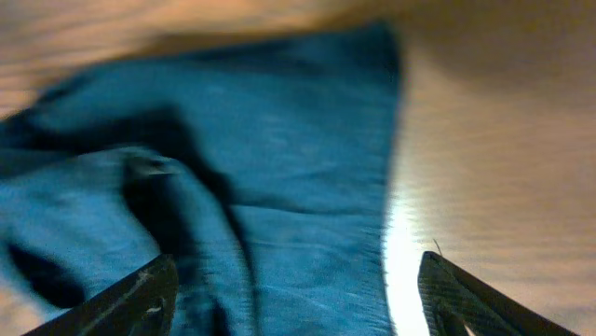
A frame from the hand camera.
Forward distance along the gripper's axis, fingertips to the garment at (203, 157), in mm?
Along where the gripper points, the separation between its tips and the garment at (203, 157) is 107 mm.
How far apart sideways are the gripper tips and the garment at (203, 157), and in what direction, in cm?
To be in line with the garment at (203, 157), the fingertips should slide 6 cm left.
